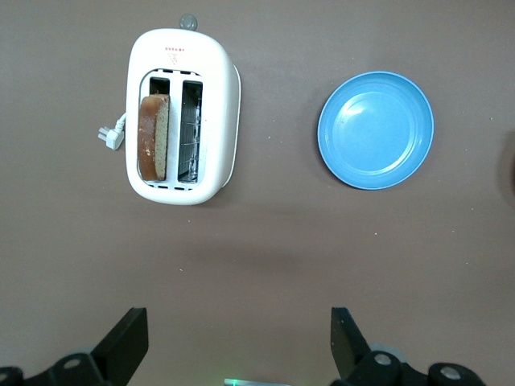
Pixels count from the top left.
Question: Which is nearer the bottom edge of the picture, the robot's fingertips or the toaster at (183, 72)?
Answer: The robot's fingertips

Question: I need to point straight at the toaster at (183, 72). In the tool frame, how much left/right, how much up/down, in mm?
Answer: left 86 / up 196

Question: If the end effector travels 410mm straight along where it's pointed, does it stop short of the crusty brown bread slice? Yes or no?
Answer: No

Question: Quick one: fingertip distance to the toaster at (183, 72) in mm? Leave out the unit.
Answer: 322

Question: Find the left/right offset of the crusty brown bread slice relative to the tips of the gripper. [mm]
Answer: left 109

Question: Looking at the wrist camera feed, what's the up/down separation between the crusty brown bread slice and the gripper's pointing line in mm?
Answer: up 125

